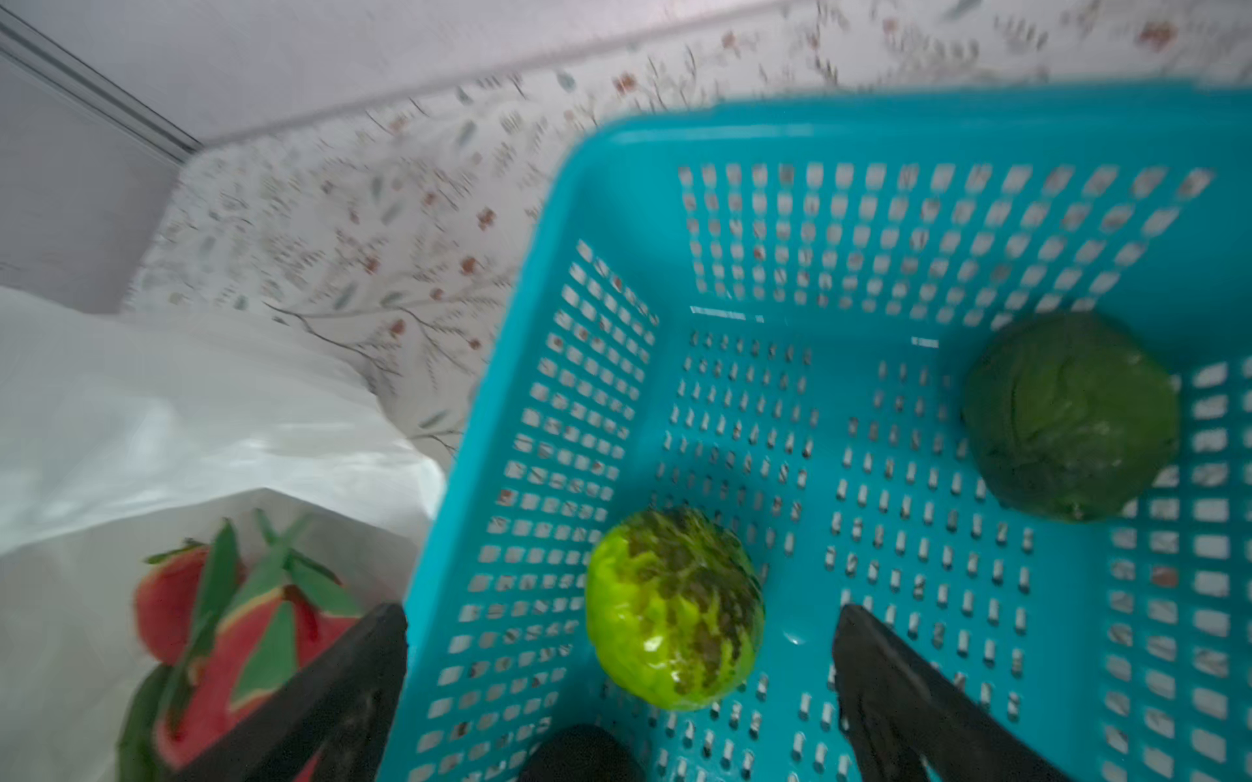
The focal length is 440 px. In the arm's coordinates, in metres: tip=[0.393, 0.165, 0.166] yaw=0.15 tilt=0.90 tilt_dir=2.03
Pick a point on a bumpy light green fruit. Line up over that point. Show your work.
Bumpy light green fruit: pixel (675, 609)
Spot straight below the gripper: (688, 603)
Error right in the image ≈ -0.004 m
Error up in the image ≈ -0.001 m
Image right, in the arm's axes = (cos(yaw), sin(yaw)) = (cos(0.15), sin(0.15)) = (0.989, 0.149)
Image up, in the arm's axes = (-sin(yaw), cos(yaw)) = (-0.149, 0.989)
Move = error right · image right + error up · image up = -0.004 · (0.989, 0.149) + (-0.001) · (-0.149, 0.989) = (-0.004, -0.002) m
New position = tip + move = (0.393, 0.165) + (-0.004, -0.002) = (0.389, 0.163) m
Length of the move = √((-0.004)² + (-0.002)²) = 0.004 m
Lined up already (within 0.02 m)? 0.004 < 0.02, so yes
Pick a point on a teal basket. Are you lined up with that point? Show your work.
Teal basket: pixel (780, 267)
Spot straight below the gripper: (688, 603)
Error right in the image ≈ 0.050 m
Error up in the image ≈ 0.140 m
Image right, in the arm's axes = (cos(yaw), sin(yaw)) = (cos(0.15), sin(0.15)) = (0.989, 0.149)
Image up, in the arm's axes = (-sin(yaw), cos(yaw)) = (-0.149, 0.989)
Move = error right · image right + error up · image up = 0.050 · (0.989, 0.149) + 0.140 · (-0.149, 0.989) = (0.029, 0.146) m
New position = tip + move = (0.393, 0.165) + (0.029, 0.146) = (0.422, 0.311) m
Length of the move = √(0.029² + 0.146²) = 0.149 m
Lined up (within 0.02 m)? 0.149 ≥ 0.02, so no
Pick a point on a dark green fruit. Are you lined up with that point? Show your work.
Dark green fruit: pixel (1071, 400)
Spot straight below the gripper: (688, 603)
Error right in the image ≈ 0.136 m
Error up in the image ≈ 0.061 m
Image right, in the arm's axes = (cos(yaw), sin(yaw)) = (cos(0.15), sin(0.15)) = (0.989, 0.149)
Image up, in the arm's axes = (-sin(yaw), cos(yaw)) = (-0.149, 0.989)
Move = error right · image right + error up · image up = 0.136 · (0.989, 0.149) + 0.061 · (-0.149, 0.989) = (0.125, 0.081) m
New position = tip + move = (0.393, 0.165) + (0.125, 0.081) = (0.518, 0.246) m
Length of the move = √(0.125² + 0.081²) = 0.149 m
Lined up (within 0.02 m)? 0.149 ≥ 0.02, so no
